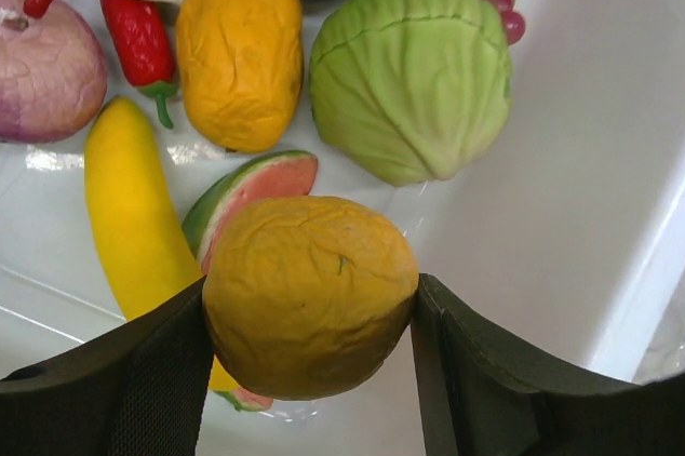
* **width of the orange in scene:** 5.3 centimetres
